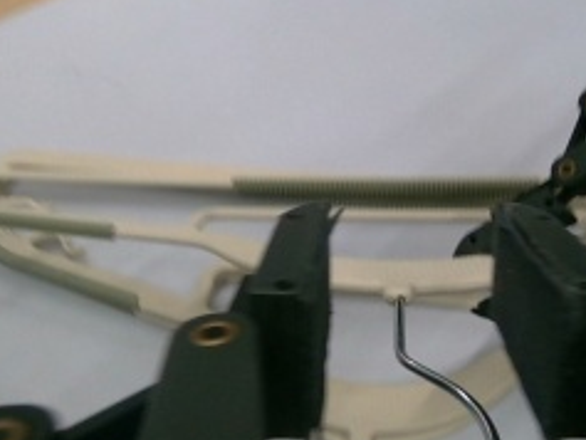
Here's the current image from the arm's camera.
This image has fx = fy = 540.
### Order the metal hook at (453, 394) and the point at (354, 241) by distance to the camera: which is closest?
metal hook at (453, 394)

### Farther one, the point at (21, 218) or the point at (302, 327)?
point at (21, 218)

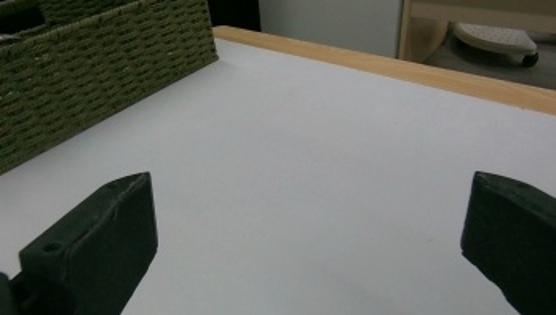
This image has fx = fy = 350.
### Order the point at (459, 207) and the basket at (58, 77) by distance to the camera: which is closest?
point at (459, 207)

### Farther one, the point at (408, 197) or the point at (422, 296)?
point at (408, 197)

